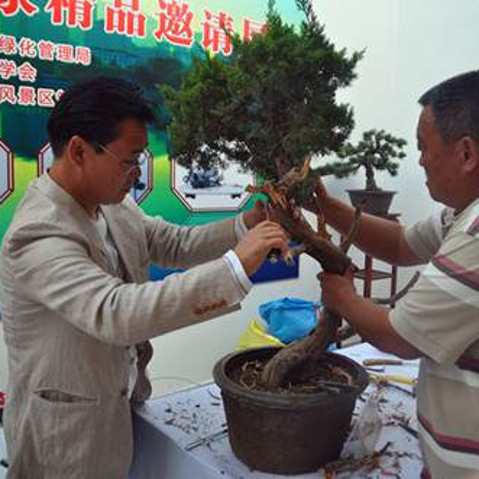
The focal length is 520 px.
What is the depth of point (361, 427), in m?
1.278
